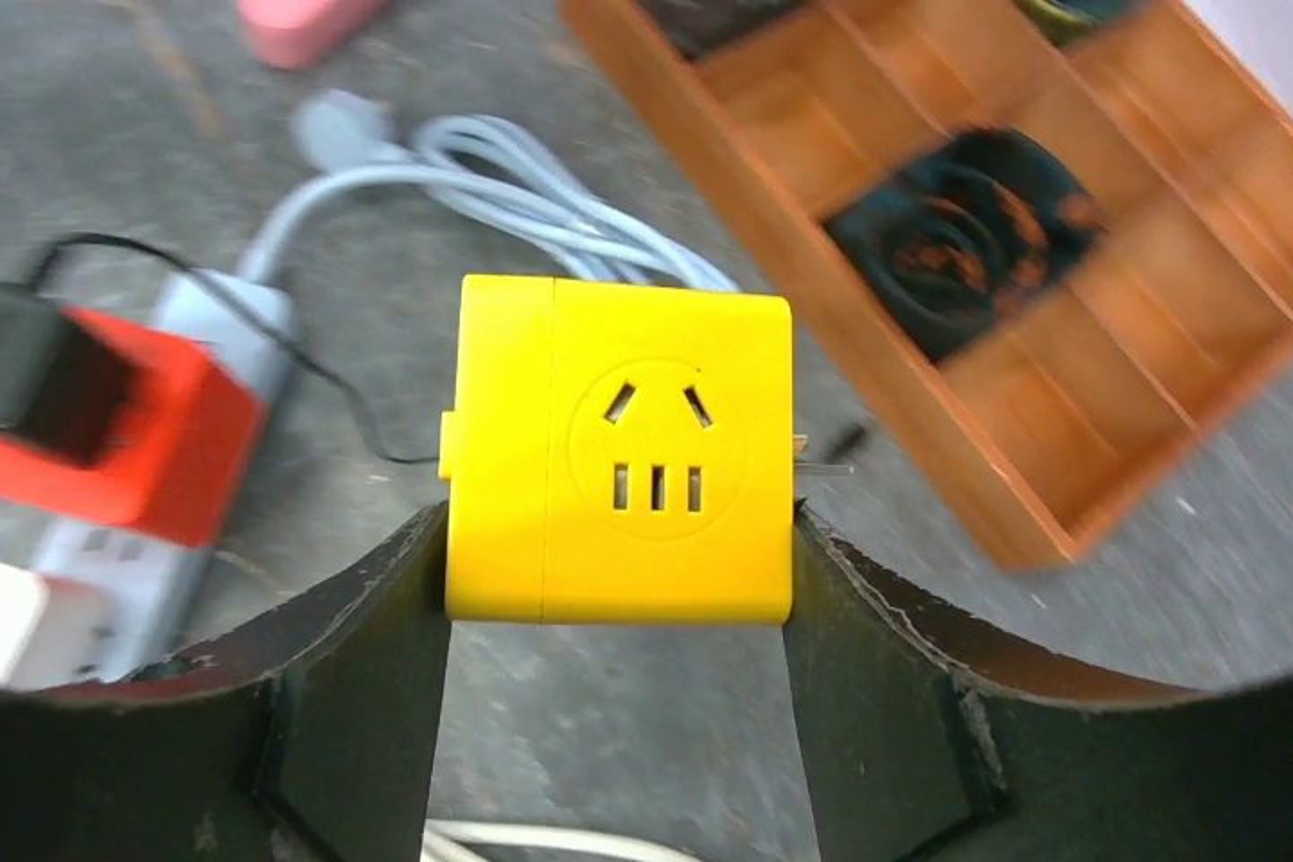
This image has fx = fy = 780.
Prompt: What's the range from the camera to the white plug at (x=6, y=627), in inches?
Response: 8.7 in

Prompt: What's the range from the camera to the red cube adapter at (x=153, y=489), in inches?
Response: 8.9 in

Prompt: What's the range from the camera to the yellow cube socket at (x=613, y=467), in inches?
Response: 5.0 in

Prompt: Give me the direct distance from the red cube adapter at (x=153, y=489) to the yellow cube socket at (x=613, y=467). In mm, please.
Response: 170 mm

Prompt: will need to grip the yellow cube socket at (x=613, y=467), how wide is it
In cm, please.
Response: 5.9 cm

